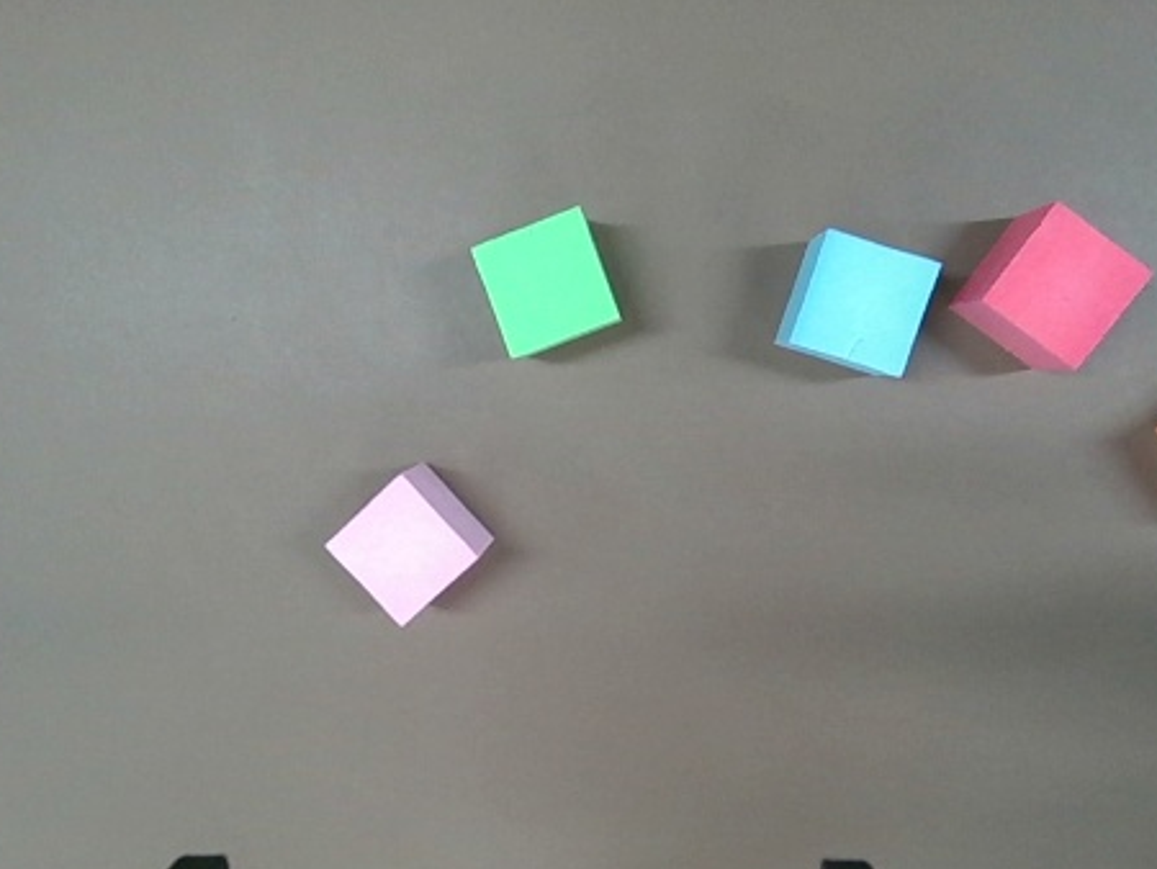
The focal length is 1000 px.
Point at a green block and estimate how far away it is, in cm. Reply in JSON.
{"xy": [541, 271], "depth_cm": 50.8}
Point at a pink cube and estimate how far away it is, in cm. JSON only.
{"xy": [1055, 284], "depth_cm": 49.7}
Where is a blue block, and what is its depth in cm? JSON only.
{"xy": [862, 291], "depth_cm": 50.3}
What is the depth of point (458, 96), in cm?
55.2
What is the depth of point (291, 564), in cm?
60.6
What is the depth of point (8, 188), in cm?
57.4
